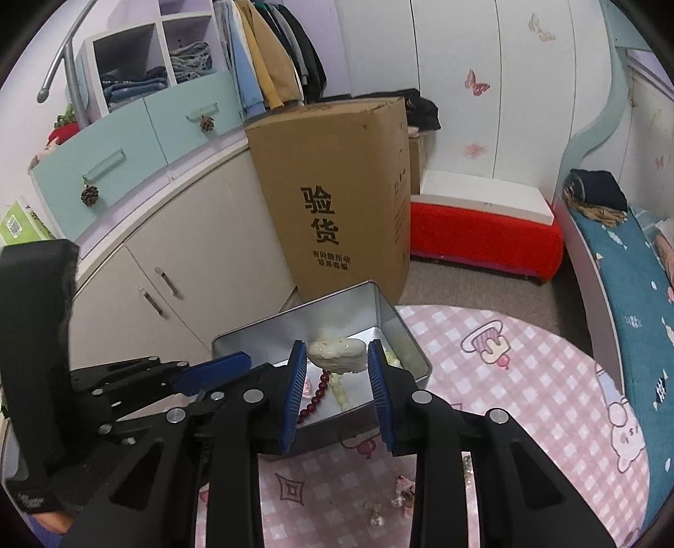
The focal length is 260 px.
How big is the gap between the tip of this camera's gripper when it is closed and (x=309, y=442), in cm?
8.6

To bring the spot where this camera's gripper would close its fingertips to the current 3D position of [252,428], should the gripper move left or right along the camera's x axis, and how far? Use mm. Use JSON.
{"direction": "left", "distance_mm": 27}

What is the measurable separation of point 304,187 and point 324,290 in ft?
1.564

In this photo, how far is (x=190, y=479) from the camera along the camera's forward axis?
1.94 inches

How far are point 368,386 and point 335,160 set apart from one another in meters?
0.615

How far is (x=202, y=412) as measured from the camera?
0.070 m

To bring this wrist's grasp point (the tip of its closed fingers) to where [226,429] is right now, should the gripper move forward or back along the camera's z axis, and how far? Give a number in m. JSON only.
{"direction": "back", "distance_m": 0.068}

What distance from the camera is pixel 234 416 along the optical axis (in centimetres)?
6.6

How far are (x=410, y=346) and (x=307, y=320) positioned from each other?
8.6 cm

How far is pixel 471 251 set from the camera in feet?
3.542

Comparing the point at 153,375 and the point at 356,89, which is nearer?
the point at 153,375

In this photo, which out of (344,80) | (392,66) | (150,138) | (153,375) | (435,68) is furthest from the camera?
(344,80)

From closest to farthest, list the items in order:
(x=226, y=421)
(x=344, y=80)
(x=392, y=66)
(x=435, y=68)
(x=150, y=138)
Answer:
1. (x=226, y=421)
2. (x=150, y=138)
3. (x=435, y=68)
4. (x=392, y=66)
5. (x=344, y=80)

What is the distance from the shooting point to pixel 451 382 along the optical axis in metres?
0.199

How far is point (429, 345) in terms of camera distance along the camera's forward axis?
0.230 meters

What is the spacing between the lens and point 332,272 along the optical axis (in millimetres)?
1007

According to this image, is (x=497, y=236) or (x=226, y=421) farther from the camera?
(x=497, y=236)

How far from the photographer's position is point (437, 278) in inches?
47.61

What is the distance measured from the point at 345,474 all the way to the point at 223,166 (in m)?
0.802

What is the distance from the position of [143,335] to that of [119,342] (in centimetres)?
7.8

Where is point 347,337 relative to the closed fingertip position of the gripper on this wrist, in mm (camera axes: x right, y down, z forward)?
(8, 17, 121)

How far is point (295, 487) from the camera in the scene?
15.7 cm

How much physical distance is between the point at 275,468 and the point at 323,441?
54 millimetres

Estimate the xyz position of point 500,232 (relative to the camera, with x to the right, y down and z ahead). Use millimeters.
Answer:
(696, -217, 946)

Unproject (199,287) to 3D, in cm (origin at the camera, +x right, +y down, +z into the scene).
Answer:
(-41.6, 1.5, 70.0)

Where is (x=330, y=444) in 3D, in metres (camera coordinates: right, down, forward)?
(-0.006, 0.130, 0.180)

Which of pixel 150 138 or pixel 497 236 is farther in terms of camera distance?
pixel 497 236
